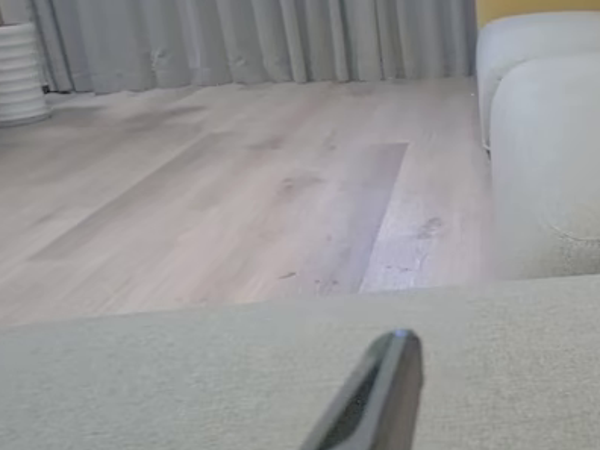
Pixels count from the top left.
Operator: Tell me if the point at (x=247, y=14) is farther away than the point at (x=208, y=115). True or false?
Robot: True
Operator: Find the depth of the point at (x=562, y=256). Measure in metres. Roughly is fine. Reply in plain English.
Robot: The depth of the point at (x=562, y=256) is 0.6 meters.
Operator: Measure how far the point at (x=76, y=115) and the point at (x=290, y=164) are from each other. Measure in metres. Roughly is fine. Reply in plain English.
Robot: The real-world distance between the point at (x=76, y=115) and the point at (x=290, y=164) is approximately 1.5 meters.
